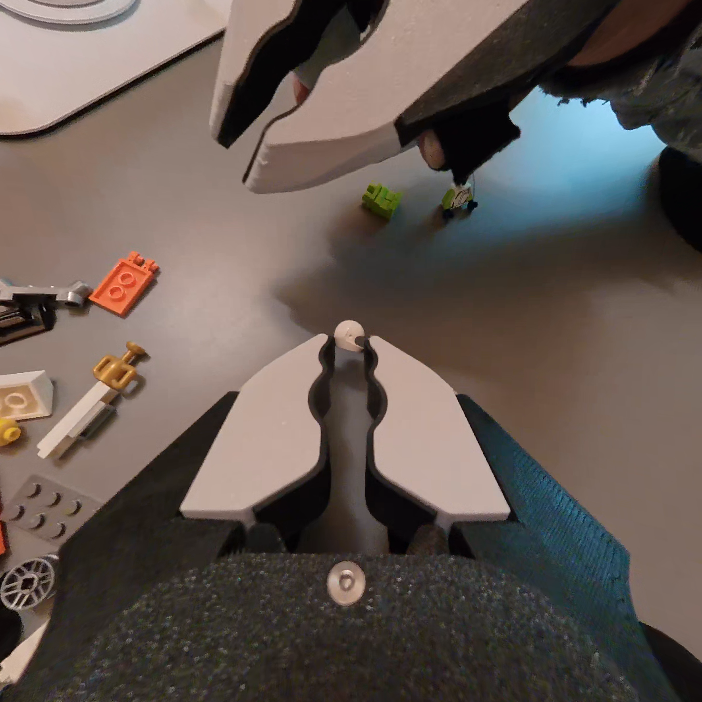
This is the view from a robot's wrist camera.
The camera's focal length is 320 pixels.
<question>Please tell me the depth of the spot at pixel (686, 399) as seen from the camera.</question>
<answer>about 18.5 centimeters</answer>
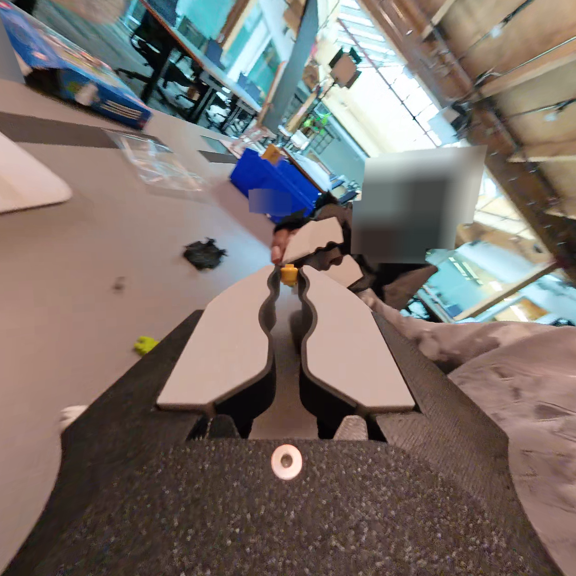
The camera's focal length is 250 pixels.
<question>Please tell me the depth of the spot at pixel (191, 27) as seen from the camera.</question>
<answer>about 483.4 centimeters</answer>
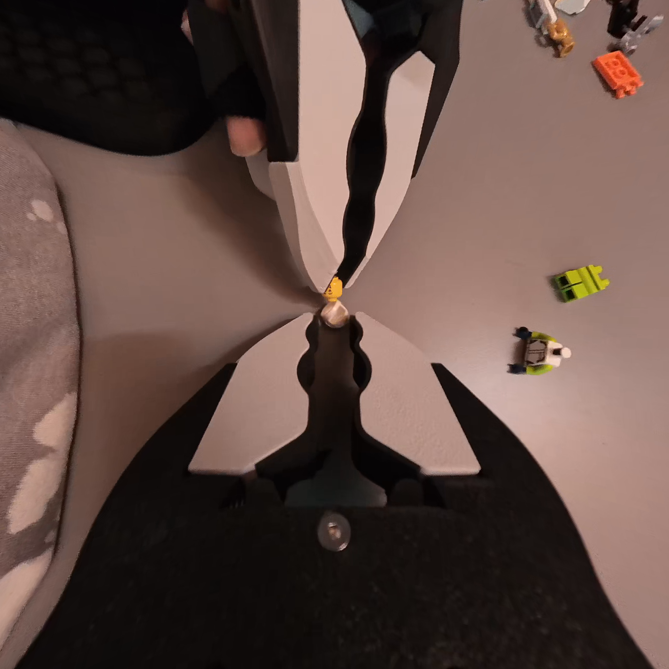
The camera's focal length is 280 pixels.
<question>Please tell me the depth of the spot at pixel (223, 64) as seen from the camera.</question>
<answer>about 8.4 centimeters</answer>
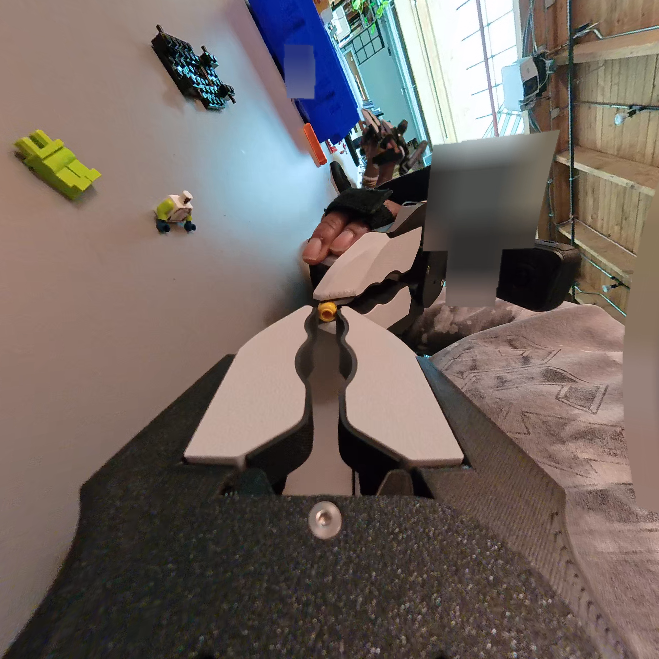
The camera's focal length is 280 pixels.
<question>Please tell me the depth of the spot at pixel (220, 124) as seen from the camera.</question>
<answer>about 24.7 centimeters</answer>
